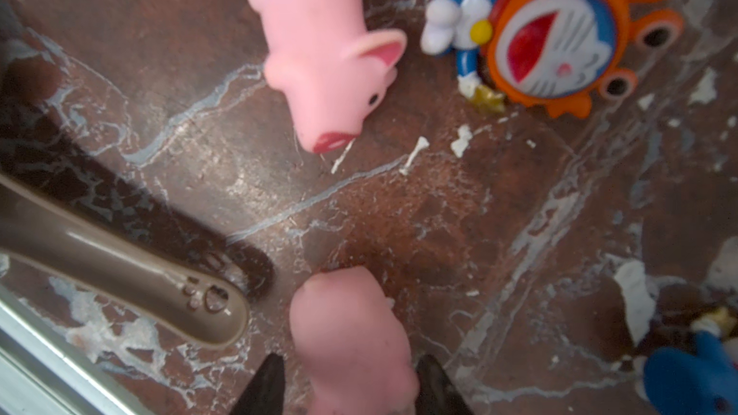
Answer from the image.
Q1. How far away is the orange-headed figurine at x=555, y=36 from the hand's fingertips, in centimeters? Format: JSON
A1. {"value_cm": 9.5}

